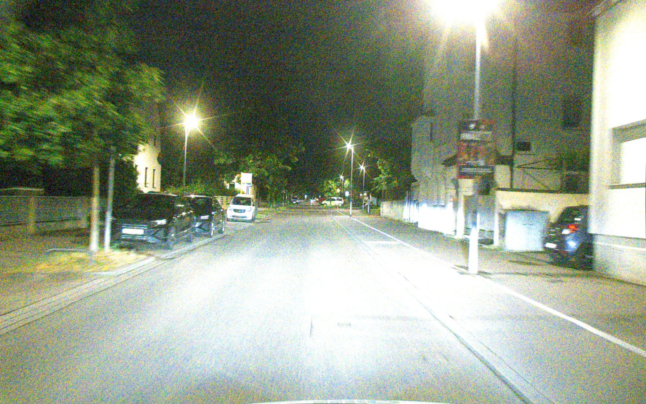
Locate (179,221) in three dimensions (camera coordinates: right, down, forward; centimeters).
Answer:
(-439, 64, 1599)

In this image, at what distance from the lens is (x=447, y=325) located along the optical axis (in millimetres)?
6789

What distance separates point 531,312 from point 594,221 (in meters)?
5.49

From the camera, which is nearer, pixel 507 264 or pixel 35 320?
pixel 35 320

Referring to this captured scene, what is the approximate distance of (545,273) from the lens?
10933 mm

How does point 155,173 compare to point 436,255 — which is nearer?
point 436,255

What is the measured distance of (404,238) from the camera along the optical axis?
20.8 metres

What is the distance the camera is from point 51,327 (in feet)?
20.6

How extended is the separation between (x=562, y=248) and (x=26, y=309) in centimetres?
1128

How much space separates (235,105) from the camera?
145ft

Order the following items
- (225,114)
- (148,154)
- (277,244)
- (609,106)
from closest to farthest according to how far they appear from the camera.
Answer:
(609,106) < (277,244) < (148,154) < (225,114)

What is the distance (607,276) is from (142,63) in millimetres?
11016

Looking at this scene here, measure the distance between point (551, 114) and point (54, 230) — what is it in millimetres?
19149

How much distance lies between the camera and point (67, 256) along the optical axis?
1132 centimetres

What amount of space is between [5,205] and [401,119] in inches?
1909

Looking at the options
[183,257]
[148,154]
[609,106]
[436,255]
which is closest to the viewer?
[609,106]

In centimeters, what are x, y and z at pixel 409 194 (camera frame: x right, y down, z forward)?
(536, -25, 3597)

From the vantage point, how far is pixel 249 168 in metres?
43.3

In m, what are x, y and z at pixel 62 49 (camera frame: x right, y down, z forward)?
(-5.38, -2.87, 10.98)

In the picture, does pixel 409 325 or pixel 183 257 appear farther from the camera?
pixel 183 257

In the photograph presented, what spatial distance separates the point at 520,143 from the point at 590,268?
13.0 meters

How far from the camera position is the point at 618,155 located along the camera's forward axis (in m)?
11.2

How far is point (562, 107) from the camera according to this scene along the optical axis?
72.3ft
